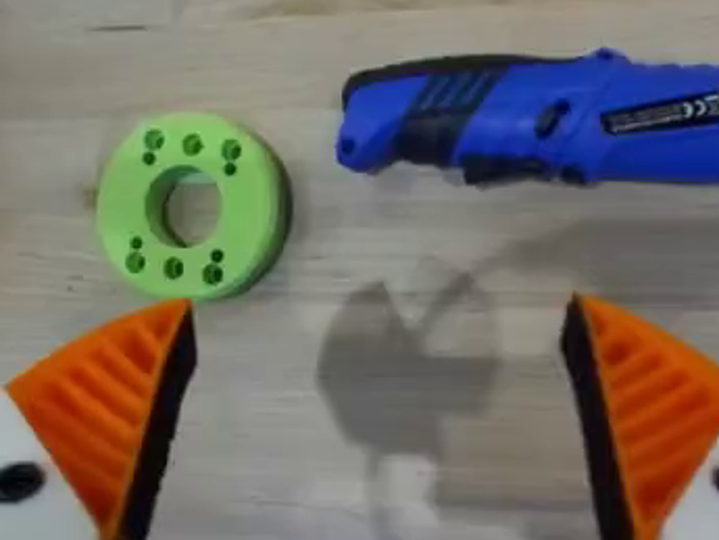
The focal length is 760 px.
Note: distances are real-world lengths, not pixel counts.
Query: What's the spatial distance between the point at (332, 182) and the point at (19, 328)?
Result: 17.7 cm.
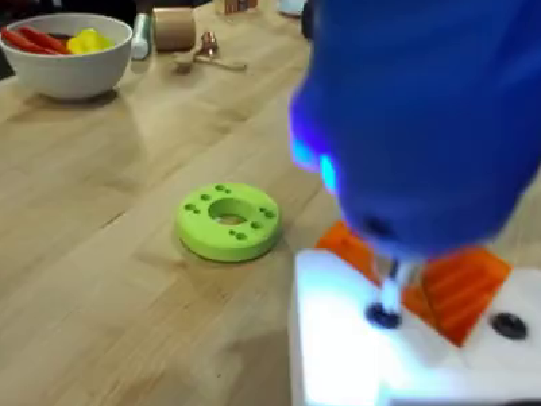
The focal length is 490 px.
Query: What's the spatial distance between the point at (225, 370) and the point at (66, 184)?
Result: 25.7 cm.
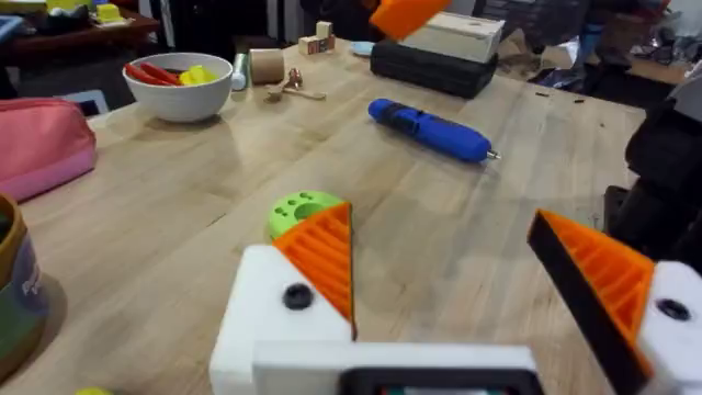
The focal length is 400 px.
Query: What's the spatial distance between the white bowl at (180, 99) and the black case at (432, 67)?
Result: 47.0 cm.
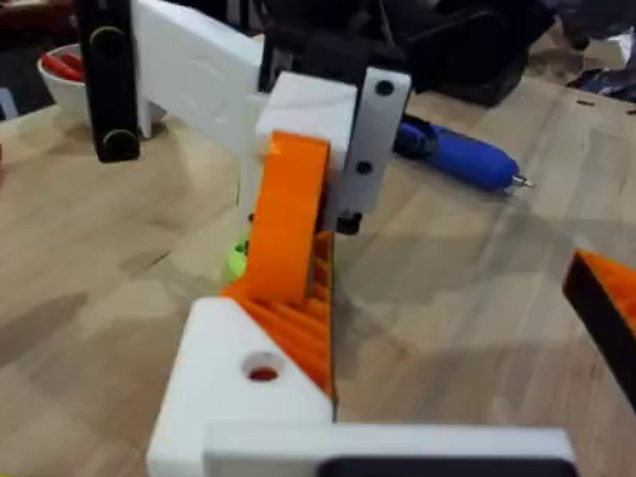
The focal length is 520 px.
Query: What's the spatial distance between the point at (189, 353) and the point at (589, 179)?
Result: 60.7 cm.
